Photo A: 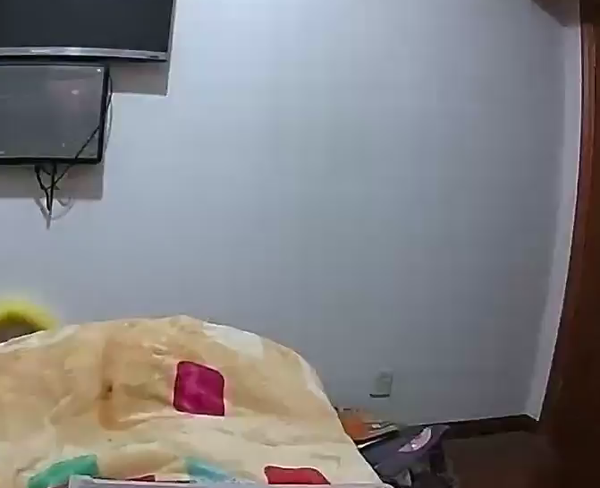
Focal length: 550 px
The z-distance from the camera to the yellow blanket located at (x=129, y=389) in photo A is 0.77 meters.
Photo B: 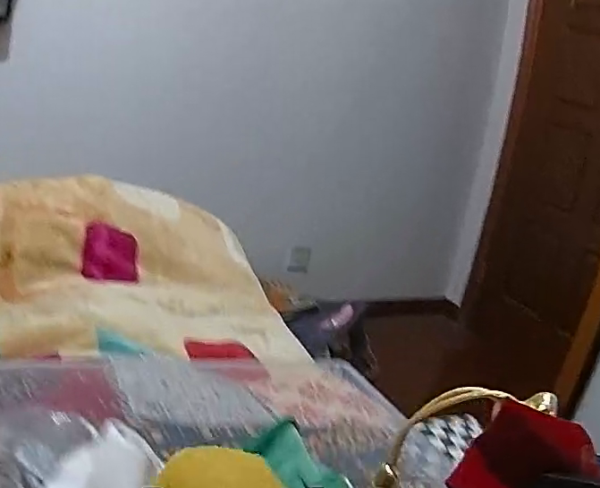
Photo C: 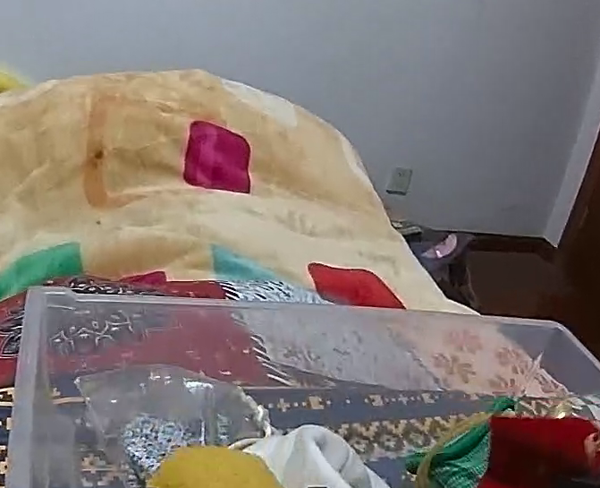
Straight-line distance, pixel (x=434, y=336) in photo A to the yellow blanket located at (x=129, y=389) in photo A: 1.51 meters.
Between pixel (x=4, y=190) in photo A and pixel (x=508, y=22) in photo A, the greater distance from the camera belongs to pixel (x=508, y=22) in photo A.
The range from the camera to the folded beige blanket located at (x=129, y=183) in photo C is 0.58 meters.
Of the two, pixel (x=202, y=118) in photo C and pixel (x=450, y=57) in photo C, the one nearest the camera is pixel (x=202, y=118) in photo C.
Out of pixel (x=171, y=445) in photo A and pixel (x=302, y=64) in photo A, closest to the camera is pixel (x=171, y=445) in photo A.
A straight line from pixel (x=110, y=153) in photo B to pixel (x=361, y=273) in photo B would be 1.09 meters long.
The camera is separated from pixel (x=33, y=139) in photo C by 0.56 meters.
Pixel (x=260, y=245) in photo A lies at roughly 1.74 meters from the camera.
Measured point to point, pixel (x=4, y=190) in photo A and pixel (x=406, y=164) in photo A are 1.31 meters apart.
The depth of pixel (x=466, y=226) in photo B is 2.41 meters.
